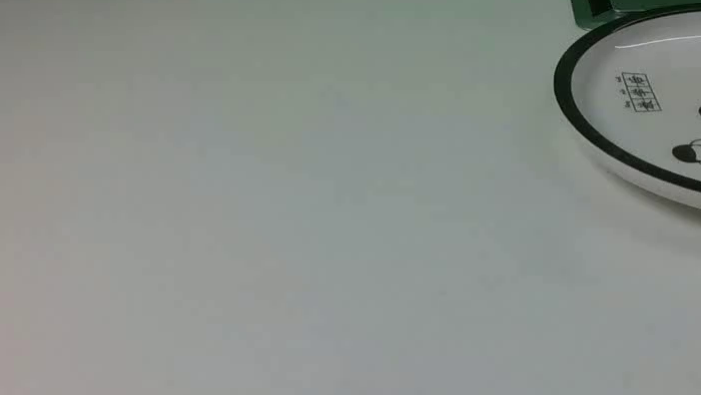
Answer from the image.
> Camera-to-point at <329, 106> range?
roughly 47.0 cm
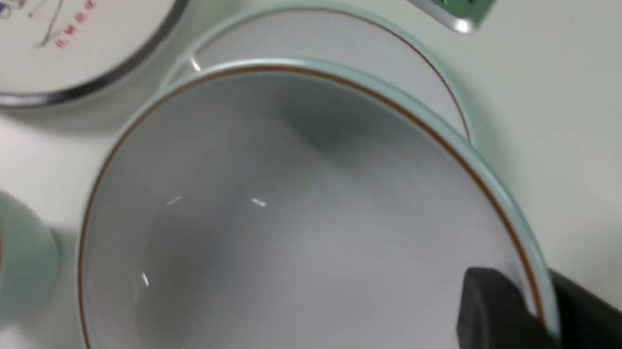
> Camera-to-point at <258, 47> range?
roughly 28.4 cm
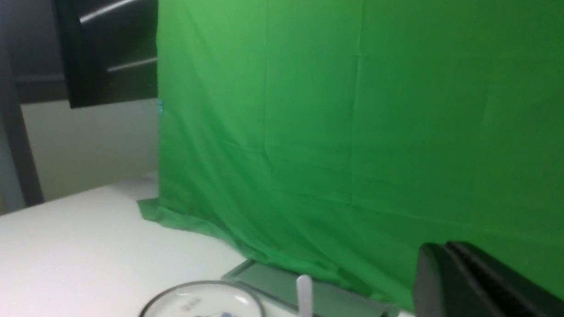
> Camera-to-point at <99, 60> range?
roughly 105.0 cm
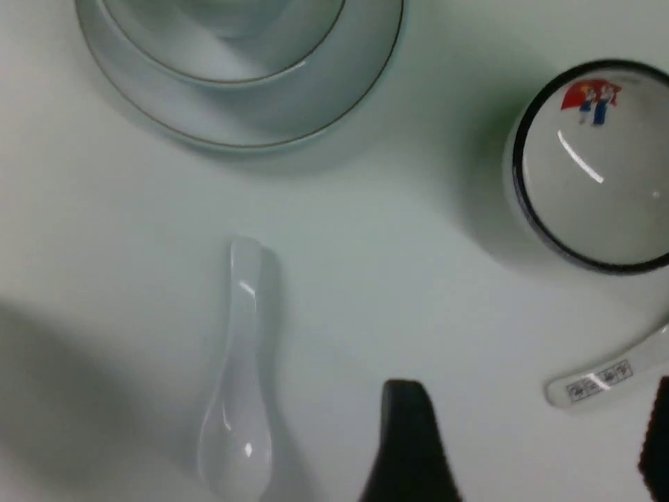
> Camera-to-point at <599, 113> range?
roughly 36.8 cm
